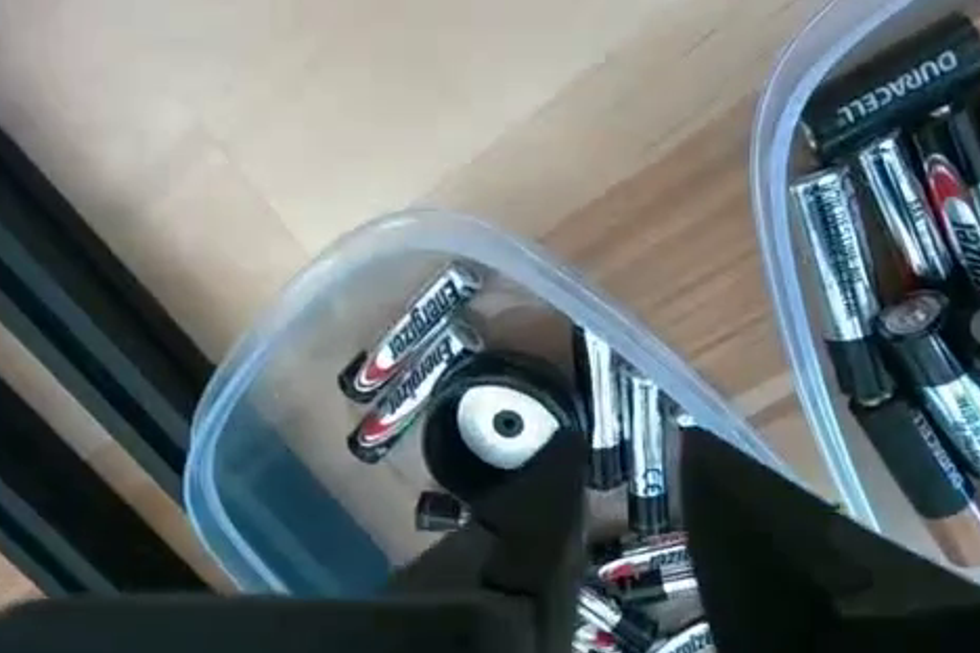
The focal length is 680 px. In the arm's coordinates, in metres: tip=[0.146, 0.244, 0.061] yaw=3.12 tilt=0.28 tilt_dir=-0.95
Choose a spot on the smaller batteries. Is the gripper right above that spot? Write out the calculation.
Smaller batteries: at (411, 340)
Where the gripper would land: (659, 393)
Offset right in the image ~ -0.062 m
Offset up in the image ~ 0.012 m
Image right, in the arm's axes = (cos(yaw), sin(yaw)) = (cos(3.12), sin(3.12)) = (-1.000, 0.022)
Image up, in the arm's axes = (-sin(yaw), cos(yaw)) = (-0.022, -1.000)
Move = offset right * image right + offset up * image up = -0.062 * (-1.000, 0.022) + 0.012 * (-0.022, -1.000) = (0.062, -0.013) m
New position = tip + move = (0.146, 0.244) + (0.062, -0.013) = (0.208, 0.231) m
Length of the move = sqrt(0.062**2 + (-0.013)**2) = 0.063 m
Lined up (within 0.02 m)? 0.063 >= 0.02, so no
